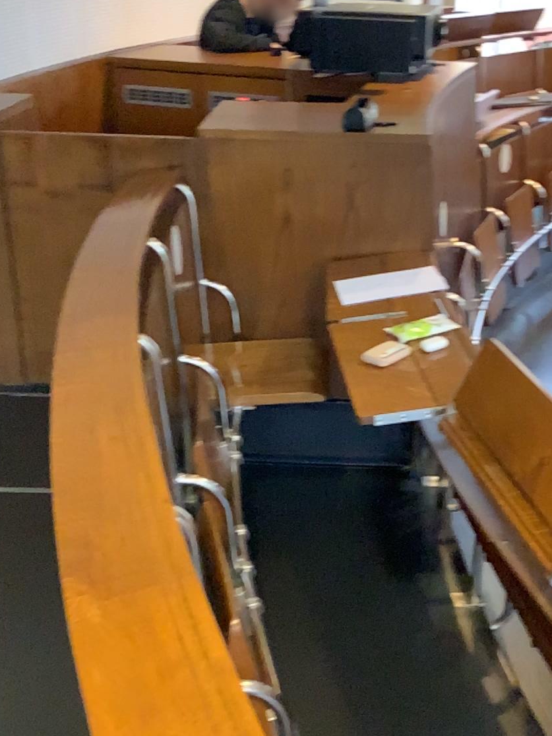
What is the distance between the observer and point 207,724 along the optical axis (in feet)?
3.23

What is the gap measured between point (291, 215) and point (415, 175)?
40 cm

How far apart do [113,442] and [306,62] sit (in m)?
3.17

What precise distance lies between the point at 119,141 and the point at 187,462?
133 centimetres

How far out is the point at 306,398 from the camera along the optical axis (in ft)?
10.7

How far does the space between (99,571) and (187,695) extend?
0.88 ft

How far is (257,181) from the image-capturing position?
3.25 meters

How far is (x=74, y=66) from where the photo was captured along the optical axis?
4461mm

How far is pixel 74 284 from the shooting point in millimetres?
2169

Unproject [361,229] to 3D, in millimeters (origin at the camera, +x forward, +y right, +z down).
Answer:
(3279, 267, -432)

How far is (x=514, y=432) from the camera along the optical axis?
1.93 metres

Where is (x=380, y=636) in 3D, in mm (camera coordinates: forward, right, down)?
(2716, 274, 699)

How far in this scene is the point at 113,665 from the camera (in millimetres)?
1088

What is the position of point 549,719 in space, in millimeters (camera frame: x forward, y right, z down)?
(2521, 667, 860)

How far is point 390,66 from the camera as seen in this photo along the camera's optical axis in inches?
163

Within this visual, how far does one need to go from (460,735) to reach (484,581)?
0.59 meters

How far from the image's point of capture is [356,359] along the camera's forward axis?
2.50m

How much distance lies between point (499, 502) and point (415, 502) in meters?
1.34
